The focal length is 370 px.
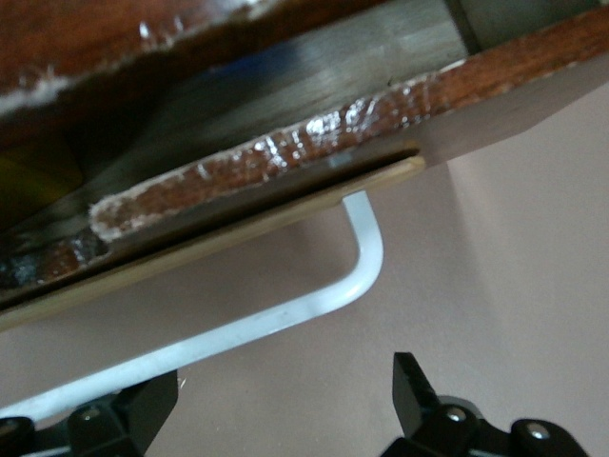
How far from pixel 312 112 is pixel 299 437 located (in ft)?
0.71

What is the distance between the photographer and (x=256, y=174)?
0.09 m

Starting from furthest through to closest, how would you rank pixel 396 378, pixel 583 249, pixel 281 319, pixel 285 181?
pixel 583 249
pixel 396 378
pixel 281 319
pixel 285 181

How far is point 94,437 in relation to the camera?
0.09 meters

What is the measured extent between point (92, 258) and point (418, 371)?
0.11 meters

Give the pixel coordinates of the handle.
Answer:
(284, 313)

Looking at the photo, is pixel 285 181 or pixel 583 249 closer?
pixel 285 181

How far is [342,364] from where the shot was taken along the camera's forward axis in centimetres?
26.0

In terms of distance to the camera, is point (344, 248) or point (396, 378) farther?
point (344, 248)

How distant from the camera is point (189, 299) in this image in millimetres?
268

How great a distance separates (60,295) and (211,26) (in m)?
0.09

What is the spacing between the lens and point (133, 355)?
10.49 inches

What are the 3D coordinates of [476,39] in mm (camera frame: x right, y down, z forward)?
(95, -109, 206)

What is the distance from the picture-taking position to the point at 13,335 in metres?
0.27

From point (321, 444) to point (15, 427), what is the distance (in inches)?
8.06

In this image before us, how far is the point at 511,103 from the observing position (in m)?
0.10

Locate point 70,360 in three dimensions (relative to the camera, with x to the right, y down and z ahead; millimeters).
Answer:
(-174, 94, 268)

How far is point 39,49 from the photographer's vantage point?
0.08 metres
